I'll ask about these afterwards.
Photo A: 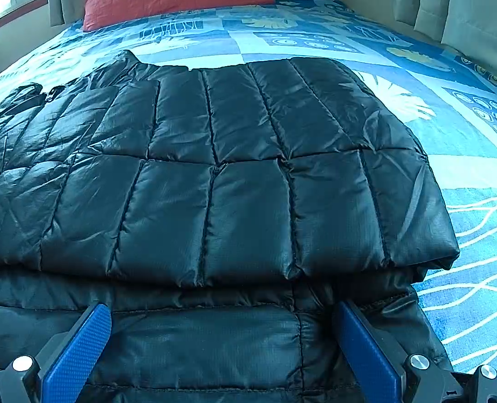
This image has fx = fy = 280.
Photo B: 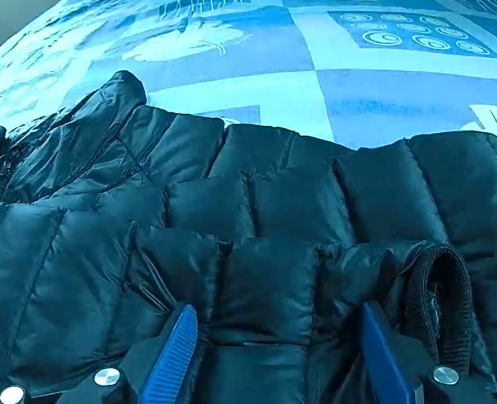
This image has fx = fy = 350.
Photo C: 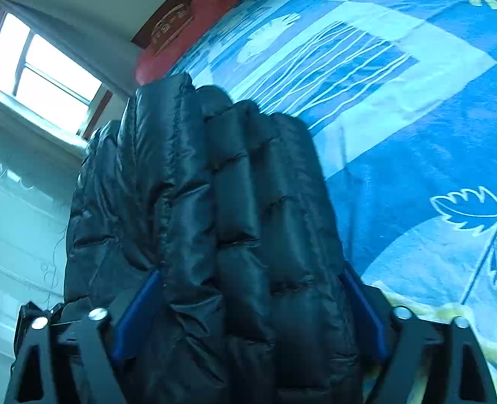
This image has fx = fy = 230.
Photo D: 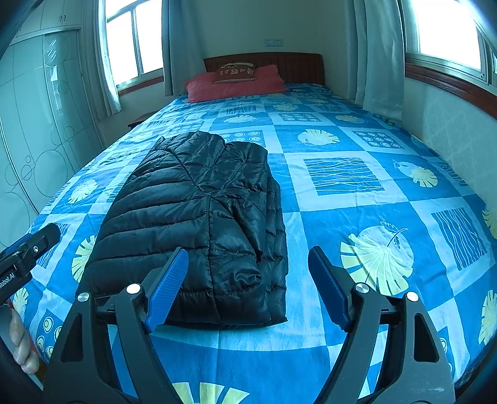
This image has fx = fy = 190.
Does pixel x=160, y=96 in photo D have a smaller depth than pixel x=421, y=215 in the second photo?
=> No.
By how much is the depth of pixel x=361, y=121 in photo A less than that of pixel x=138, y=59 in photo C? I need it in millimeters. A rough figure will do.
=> 1143 millimeters.
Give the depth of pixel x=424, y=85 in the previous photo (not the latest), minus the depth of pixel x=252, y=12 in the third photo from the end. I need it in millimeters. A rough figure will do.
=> -301 millimeters.
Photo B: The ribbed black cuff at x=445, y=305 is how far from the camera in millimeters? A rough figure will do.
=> About 97 millimeters.
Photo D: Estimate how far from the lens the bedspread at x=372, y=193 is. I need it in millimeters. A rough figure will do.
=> About 321 millimeters.
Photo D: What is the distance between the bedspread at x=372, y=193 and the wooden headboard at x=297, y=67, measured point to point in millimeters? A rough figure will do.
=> About 1733 millimeters.
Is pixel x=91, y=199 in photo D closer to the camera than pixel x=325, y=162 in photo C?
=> No.
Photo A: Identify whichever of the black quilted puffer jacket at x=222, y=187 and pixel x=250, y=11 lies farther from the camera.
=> Pixel x=250, y=11.
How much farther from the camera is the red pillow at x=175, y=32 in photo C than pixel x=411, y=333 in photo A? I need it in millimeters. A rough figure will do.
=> 943 millimeters.
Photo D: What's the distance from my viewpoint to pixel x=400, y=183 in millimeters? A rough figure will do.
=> About 330 millimeters.
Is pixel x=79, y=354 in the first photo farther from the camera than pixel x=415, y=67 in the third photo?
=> No.
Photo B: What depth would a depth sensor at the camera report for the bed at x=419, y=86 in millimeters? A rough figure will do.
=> About 230 millimeters.
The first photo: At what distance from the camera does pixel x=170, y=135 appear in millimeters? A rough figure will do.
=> About 166 millimeters.
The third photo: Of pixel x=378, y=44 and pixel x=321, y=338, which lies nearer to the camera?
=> Pixel x=321, y=338.
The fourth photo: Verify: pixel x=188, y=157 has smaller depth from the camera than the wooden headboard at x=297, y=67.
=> Yes.
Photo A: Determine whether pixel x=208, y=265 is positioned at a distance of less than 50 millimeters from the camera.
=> No.
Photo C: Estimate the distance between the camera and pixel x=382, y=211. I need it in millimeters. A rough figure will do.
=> About 97 millimeters.
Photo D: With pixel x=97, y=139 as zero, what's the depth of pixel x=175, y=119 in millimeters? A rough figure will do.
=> About -965 millimeters.
